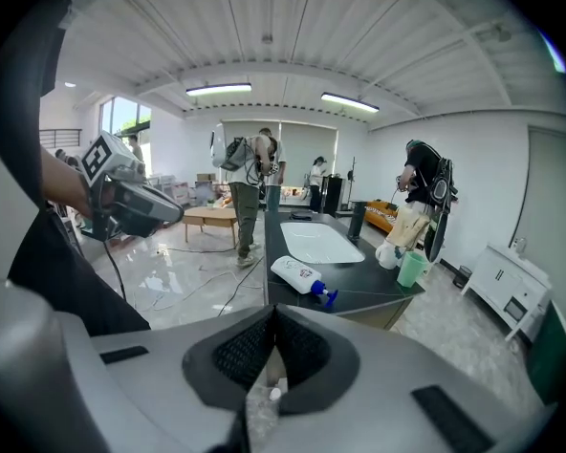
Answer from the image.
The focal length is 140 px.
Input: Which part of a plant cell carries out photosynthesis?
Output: The chloroplast
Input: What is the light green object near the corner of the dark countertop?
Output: A cup
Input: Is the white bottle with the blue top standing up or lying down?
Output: Lying down
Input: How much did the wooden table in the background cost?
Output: I can't tell the table's price from the photo.
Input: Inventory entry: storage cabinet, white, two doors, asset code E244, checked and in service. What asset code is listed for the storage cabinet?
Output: The storage cabinet's asset code is E244.
Input: Give me the range from the camera to point (225, 120). Measure in m. Format: JSON
Output: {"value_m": 3.3}
Input: How far off is point (179, 166) from whoever took this picture in m? Format: JSON
Output: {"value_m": 3.5}
Input: Looking at this photo, what's the depth of the blue cap at pixel (328, 295) in m? Format: JSON
Output: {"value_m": 0.3}
